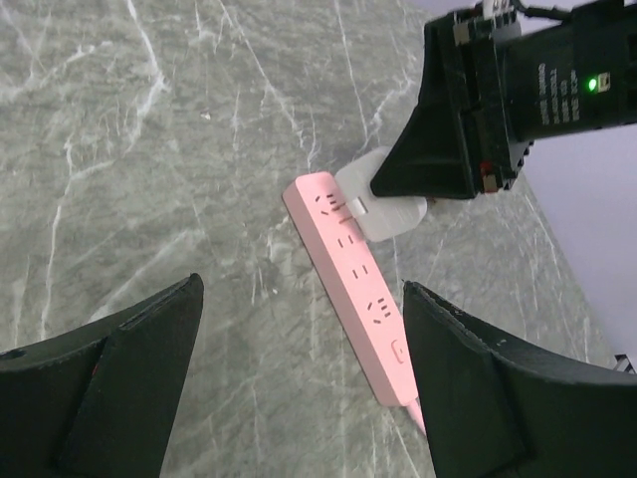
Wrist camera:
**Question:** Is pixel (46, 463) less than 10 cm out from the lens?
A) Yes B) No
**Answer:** A

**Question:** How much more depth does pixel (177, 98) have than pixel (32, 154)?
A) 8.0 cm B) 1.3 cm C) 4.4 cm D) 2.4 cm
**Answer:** A

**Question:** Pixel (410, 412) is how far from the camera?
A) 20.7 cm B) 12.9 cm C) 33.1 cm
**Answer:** C

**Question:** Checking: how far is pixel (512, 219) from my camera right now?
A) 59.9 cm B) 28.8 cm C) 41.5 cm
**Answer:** A

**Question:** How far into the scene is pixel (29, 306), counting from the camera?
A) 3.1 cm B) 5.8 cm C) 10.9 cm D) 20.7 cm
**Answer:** D

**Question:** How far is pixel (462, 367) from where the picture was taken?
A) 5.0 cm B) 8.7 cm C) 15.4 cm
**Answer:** B

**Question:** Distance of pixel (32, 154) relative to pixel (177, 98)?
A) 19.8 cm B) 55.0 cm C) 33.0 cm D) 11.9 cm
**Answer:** D

